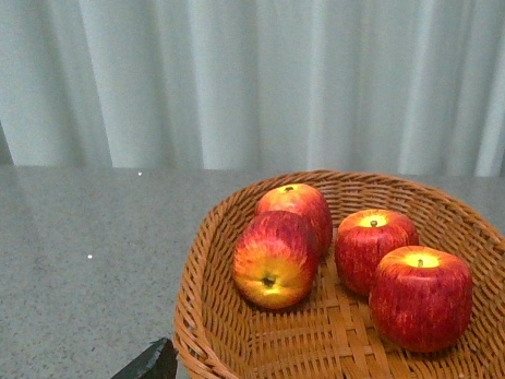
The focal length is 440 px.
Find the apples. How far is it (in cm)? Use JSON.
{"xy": [420, 297], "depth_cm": 27.4}
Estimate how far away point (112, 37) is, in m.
0.586
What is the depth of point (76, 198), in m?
0.568
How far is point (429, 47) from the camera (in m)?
0.587
